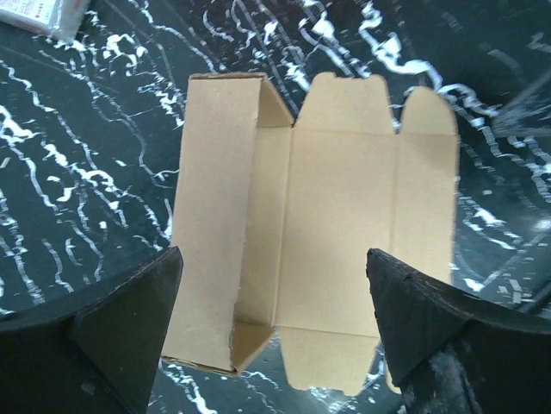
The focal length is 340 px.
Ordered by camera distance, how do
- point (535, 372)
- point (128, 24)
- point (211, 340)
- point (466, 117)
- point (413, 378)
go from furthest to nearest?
point (128, 24), point (466, 117), point (211, 340), point (413, 378), point (535, 372)

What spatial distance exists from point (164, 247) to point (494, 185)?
0.289 m

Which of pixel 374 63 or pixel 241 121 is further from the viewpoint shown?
pixel 374 63

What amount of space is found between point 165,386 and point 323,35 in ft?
1.120

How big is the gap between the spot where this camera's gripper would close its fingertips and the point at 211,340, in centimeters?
8.2

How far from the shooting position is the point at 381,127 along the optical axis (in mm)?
286

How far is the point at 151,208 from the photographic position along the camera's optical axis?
12.00 inches

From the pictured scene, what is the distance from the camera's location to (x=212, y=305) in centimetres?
19.8

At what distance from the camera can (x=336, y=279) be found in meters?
0.282

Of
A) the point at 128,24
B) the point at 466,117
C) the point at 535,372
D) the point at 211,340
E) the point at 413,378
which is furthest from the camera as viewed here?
the point at 128,24

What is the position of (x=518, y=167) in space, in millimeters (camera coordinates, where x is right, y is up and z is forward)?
(200, 35, 275)

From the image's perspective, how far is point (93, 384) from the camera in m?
0.078

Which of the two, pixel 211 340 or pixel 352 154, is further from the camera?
pixel 352 154

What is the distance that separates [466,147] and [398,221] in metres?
0.084

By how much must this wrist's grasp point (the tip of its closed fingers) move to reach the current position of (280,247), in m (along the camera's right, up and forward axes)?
(0.005, -0.013, 0.140)

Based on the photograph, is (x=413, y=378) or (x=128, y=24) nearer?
(x=413, y=378)

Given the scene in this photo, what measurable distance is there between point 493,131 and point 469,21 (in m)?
0.098

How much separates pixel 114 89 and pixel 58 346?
0.308 meters

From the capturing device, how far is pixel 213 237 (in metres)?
0.201

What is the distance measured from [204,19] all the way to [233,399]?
34.3cm

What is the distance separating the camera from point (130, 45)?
0.317m

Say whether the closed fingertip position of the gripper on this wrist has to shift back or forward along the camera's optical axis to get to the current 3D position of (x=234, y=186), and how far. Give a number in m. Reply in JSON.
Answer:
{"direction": "forward", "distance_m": 0.051}

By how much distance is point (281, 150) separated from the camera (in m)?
0.294

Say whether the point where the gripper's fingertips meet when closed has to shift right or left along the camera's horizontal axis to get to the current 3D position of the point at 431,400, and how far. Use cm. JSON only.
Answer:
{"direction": "right", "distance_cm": 4.2}

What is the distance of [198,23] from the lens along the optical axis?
12.25 inches

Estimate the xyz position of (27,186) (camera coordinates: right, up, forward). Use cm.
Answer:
(-23.9, 2.3, 31.9)

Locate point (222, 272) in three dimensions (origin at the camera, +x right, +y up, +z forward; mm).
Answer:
(-32, -36, 198)
